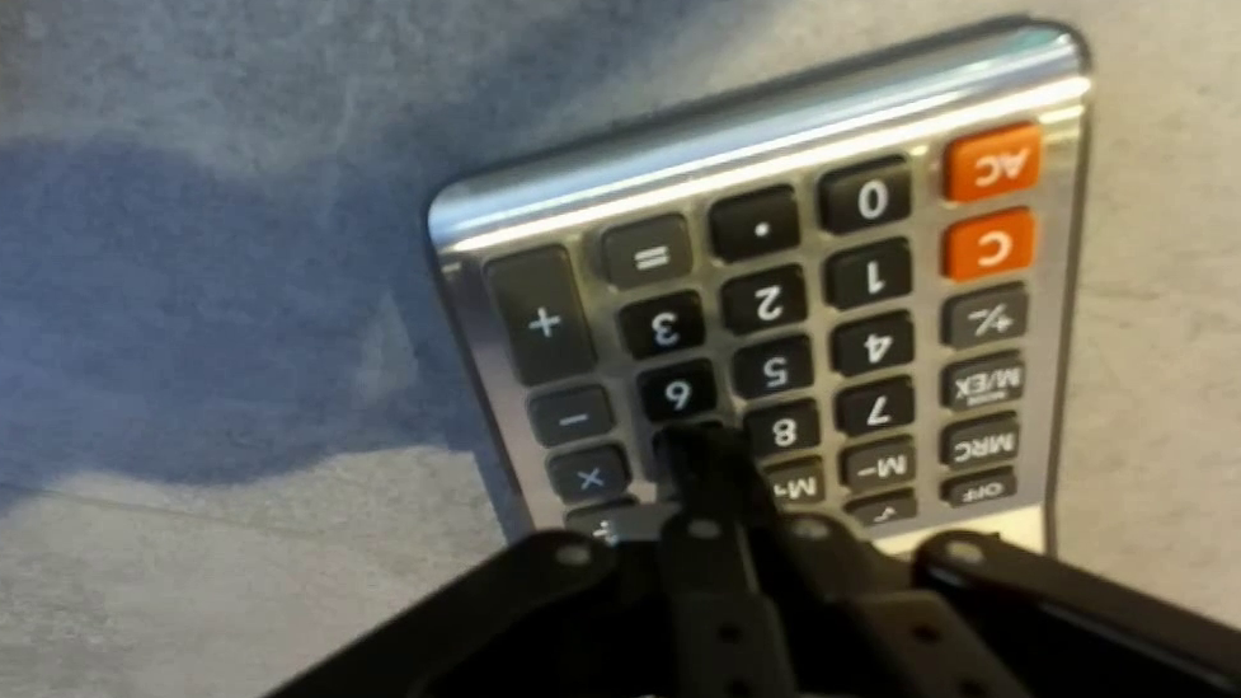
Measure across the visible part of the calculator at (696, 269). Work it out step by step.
Physical size ≈ 10.5 cm
Opposite edges: (434, 255), (1072, 291)
Apparent size = sqrt((1072 - 434)^2 + (291 - 255)^2) = 639 px
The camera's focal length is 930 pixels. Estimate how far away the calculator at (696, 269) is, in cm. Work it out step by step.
Depth = focal length * physical size / apparent size = 930 * 10.5 / 639 = 15.3 cm
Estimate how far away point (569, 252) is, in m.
0.143
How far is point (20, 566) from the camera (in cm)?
19.6
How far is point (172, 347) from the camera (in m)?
0.164
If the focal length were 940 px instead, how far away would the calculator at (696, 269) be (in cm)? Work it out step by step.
Depth = focal length * physical size / apparent size = 940 * 10.5 / 639 = 15.4 cm
